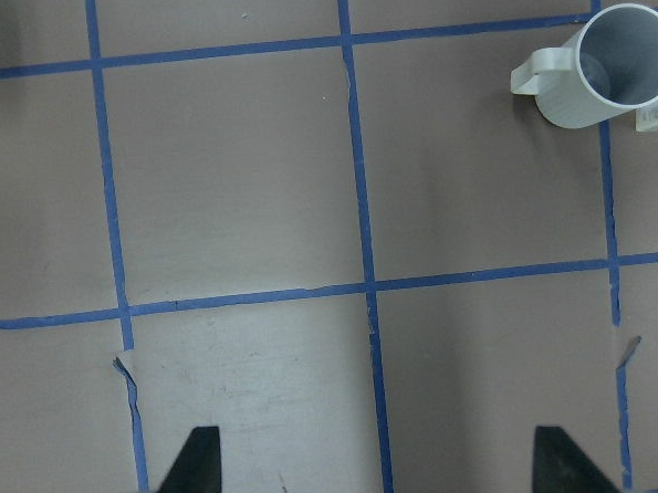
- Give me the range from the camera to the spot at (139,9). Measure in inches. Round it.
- approximately 19 in
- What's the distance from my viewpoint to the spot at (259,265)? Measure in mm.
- approximately 500 mm
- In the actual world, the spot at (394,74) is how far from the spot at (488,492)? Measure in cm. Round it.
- approximately 42 cm
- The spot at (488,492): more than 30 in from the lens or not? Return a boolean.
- false
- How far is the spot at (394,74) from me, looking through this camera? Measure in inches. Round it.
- approximately 19 in
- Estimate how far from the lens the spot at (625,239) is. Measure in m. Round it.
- approximately 0.50 m
